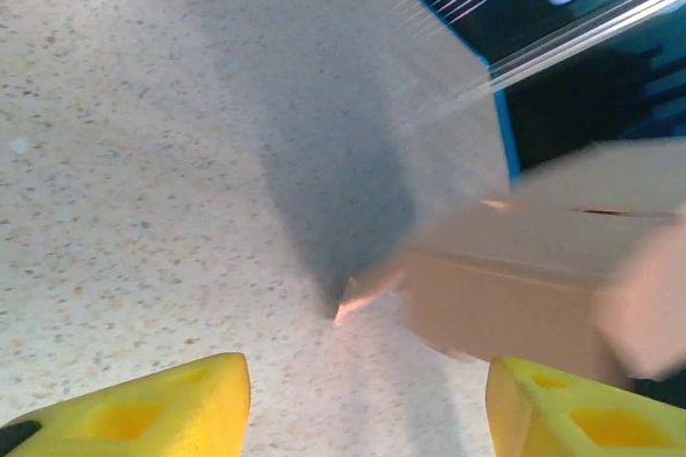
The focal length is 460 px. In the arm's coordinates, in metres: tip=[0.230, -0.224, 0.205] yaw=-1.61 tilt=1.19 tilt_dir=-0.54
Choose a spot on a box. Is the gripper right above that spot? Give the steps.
Box: at (593, 273)
Going straight down, the gripper lands at: (45, 411)
Offset right in the image: about 0.083 m
Offset up in the image: about 0.039 m
Image right, in the arm's axes = (cos(yaw), sin(yaw)) = (cos(-1.61), sin(-1.61)) = (-0.039, -0.999)
Image up, in the arm's axes = (-sin(yaw), cos(yaw)) = (0.999, -0.039)
Move = offset right * image right + offset up * image up = 0.083 * (-0.039, -0.999) + 0.039 * (0.999, -0.039) = (0.036, -0.084) m
Goal = tip + move = (0.230, -0.224) + (0.036, -0.084) = (0.266, -0.308) m
Distance to move = sqrt(0.036^2 + (-0.084)^2) = 0.091 m
Lined up (within 0.02 m)? 0.091 >= 0.02, so no
